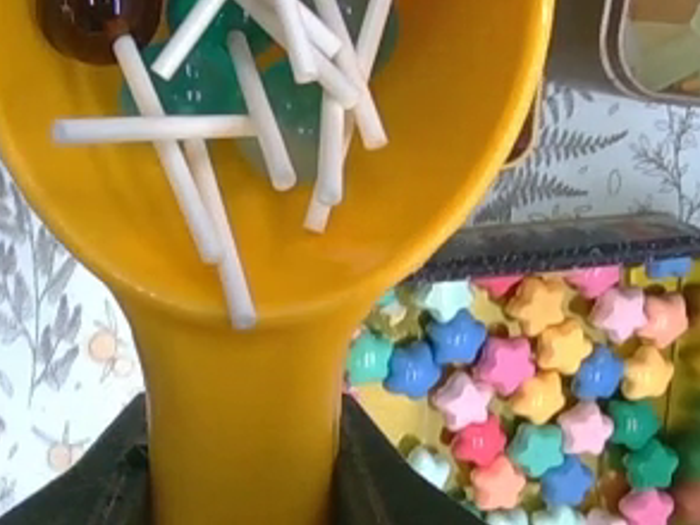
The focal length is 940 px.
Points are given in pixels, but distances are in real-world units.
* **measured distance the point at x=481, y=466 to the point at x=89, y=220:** 32 centimetres
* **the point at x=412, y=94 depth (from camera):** 11 centimetres
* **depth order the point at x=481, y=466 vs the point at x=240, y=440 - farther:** the point at x=481, y=466
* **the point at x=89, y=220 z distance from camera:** 10 centimetres
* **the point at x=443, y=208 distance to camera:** 10 centimetres
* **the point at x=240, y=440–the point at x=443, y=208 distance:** 3 centimetres
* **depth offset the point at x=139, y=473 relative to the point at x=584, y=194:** -28 centimetres
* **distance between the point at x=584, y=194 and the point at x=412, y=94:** 29 centimetres
